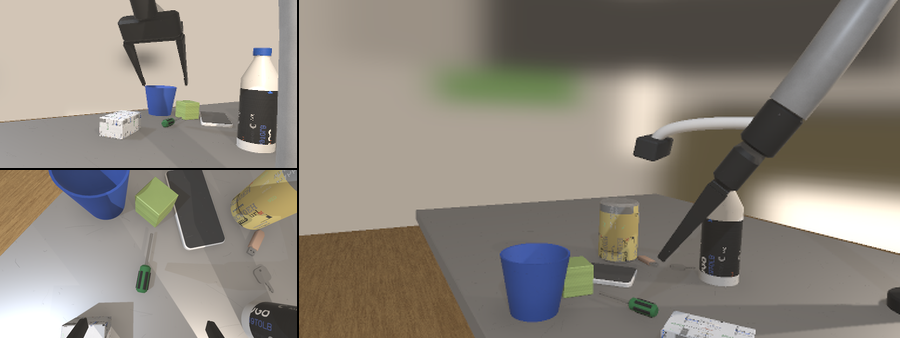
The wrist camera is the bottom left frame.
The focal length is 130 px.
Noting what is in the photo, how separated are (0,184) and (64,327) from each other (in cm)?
180.4

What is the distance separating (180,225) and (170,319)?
15.0 centimetres

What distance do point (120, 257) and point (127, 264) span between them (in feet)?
0.052

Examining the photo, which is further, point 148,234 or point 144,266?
point 148,234

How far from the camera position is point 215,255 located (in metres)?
0.223

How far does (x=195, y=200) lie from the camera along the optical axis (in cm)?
23.2

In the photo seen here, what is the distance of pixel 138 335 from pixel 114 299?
0.063 meters

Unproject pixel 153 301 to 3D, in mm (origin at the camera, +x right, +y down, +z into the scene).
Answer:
(8, 72, 200)

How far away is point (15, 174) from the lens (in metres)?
1.240

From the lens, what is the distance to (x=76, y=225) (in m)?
0.215

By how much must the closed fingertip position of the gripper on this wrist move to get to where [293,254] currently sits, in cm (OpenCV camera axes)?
(26.1, -5.2, 13.3)

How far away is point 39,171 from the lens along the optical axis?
1.267 metres

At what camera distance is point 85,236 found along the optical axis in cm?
21.2

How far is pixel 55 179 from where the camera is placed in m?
0.144

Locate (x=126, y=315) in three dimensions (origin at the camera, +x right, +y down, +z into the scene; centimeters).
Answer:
(-3.3, 9.0, 19.2)

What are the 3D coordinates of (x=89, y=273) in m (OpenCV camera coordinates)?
(-0.090, 0.031, 0.200)

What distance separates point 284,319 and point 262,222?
139mm

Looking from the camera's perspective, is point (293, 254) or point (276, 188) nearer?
point (276, 188)

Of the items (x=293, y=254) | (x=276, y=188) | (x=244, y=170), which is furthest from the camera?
(x=244, y=170)

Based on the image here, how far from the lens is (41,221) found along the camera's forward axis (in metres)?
0.211

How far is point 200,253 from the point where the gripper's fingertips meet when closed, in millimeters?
159

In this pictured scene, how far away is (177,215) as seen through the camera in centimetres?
22.4

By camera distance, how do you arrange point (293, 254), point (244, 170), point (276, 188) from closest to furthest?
point (276, 188) < point (293, 254) < point (244, 170)

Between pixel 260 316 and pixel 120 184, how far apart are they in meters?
0.246
